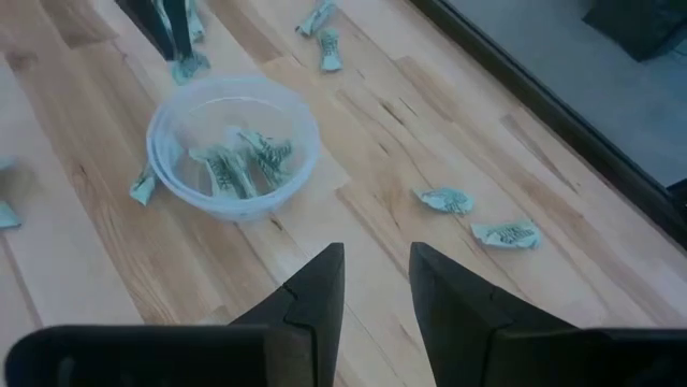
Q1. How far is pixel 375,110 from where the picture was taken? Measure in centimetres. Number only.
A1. 33.0

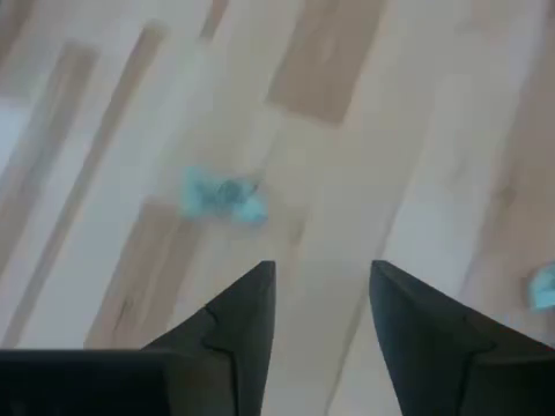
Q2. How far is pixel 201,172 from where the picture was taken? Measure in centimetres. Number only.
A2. 21.4

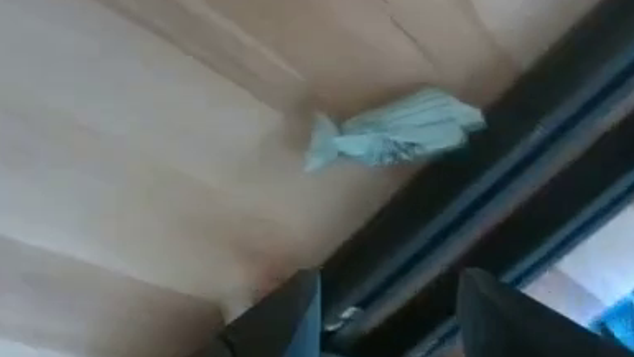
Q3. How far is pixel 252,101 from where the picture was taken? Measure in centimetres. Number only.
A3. 14.7

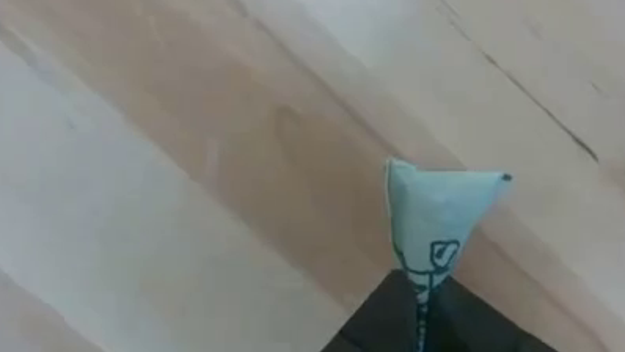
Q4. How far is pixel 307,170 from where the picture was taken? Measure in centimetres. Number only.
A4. 11.4

